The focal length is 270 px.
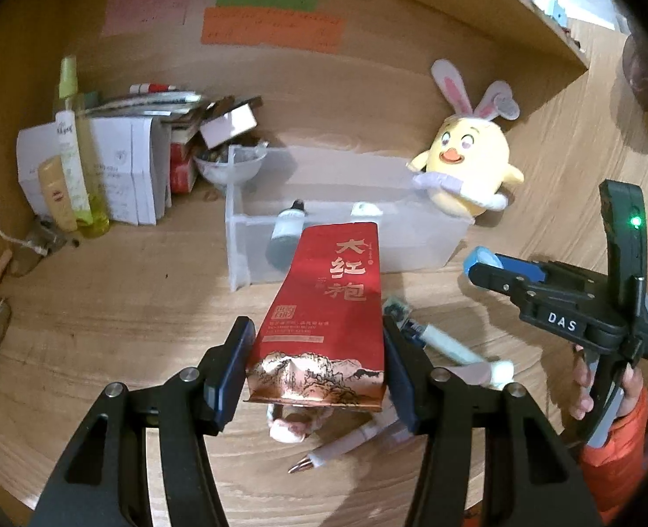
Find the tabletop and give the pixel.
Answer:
(118, 322)

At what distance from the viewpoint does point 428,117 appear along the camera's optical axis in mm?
422

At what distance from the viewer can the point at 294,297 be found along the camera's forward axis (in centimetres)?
12.9

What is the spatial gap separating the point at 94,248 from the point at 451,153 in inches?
20.14

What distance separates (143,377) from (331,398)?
0.153m

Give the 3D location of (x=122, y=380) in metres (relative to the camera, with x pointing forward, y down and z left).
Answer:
(0.144, 0.088, 0.147)

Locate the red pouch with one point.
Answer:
(323, 317)

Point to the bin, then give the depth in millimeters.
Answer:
[420, 235], 259 millimeters

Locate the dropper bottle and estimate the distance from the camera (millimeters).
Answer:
(287,238), 211 millimeters

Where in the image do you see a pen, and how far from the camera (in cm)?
(338,447), 14.1 cm

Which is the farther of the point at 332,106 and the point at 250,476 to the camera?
the point at 332,106

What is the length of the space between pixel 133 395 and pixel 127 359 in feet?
0.433

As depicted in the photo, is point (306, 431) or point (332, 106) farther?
point (332, 106)

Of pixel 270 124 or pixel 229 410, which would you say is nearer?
pixel 229 410

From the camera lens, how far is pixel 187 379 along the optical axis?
71mm

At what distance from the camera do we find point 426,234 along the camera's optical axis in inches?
10.25

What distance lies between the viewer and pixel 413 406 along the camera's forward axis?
0.066m

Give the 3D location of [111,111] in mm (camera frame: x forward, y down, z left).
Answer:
(201, -172, 244)

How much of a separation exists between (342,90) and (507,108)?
295mm

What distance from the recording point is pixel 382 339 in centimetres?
10.3

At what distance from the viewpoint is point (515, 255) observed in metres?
0.380

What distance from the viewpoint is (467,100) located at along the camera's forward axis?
0.360m
